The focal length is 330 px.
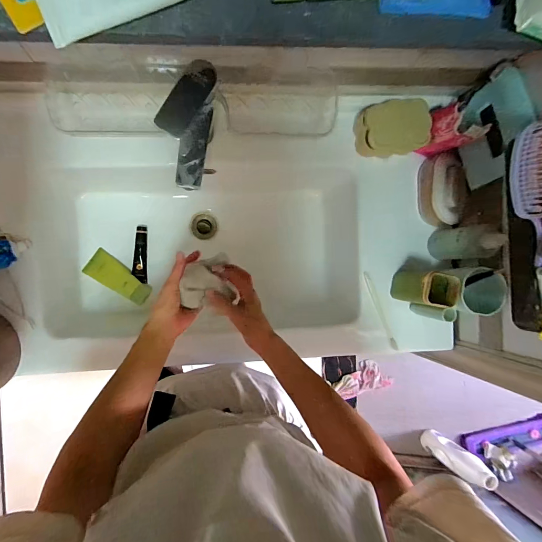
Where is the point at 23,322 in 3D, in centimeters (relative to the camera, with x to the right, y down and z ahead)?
(-45.7, 9.4, 54.4)

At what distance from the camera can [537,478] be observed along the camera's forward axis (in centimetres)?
135.1

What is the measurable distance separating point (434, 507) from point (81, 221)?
2.385 ft

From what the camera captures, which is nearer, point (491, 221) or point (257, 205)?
point (491, 221)

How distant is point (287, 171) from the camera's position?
731mm

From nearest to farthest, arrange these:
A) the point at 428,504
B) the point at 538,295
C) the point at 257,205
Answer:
the point at 428,504, the point at 538,295, the point at 257,205

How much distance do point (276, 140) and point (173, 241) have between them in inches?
12.60

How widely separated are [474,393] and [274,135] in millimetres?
1403

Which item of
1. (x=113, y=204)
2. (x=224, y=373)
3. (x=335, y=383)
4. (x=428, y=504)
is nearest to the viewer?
(x=428, y=504)

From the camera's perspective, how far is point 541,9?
32.0cm

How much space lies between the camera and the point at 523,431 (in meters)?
1.460

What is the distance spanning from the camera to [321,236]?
784mm

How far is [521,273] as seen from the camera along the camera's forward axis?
1.532 ft

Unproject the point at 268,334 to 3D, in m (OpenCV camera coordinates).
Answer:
(-0.008, 0.096, 0.499)

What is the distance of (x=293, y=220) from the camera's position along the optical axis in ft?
2.575

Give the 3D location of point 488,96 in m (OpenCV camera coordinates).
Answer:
(0.360, -0.296, 0.621)

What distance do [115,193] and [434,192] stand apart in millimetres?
633

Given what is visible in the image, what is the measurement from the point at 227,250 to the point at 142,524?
0.639 m

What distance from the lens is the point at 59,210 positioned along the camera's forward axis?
1.976 feet

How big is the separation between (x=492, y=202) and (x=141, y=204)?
0.675m

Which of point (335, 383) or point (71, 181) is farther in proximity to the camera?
point (335, 383)

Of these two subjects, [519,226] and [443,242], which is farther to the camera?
[443,242]

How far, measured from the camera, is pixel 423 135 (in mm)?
651
